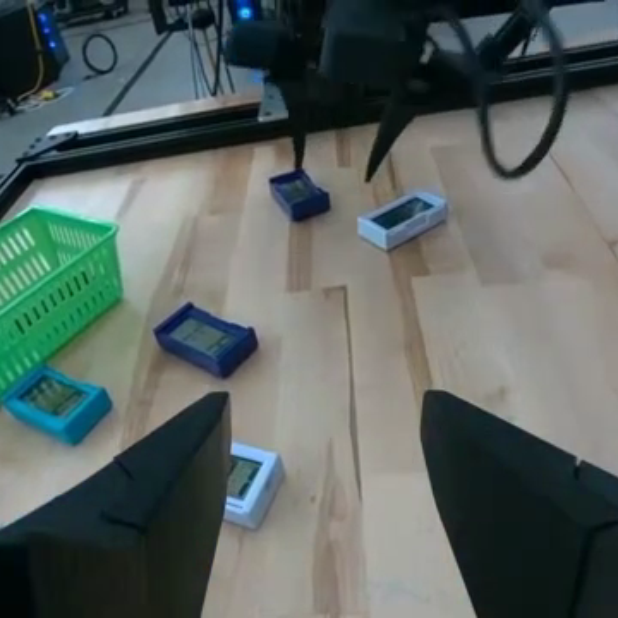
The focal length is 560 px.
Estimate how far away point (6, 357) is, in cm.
36.1
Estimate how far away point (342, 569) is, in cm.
23.8
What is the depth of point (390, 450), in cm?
28.0
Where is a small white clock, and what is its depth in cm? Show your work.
Pixel: (258, 472)
Opposite edges: (238, 525), (260, 451)
Apparent size = sqrt((260 - 238)^2 + (525 - 451)^2) = 77 px
Physical size ≈ 3.6 cm
Depth = focal length * physical size / apparent size = 560 * 3.6 / 77 = 26.2 cm
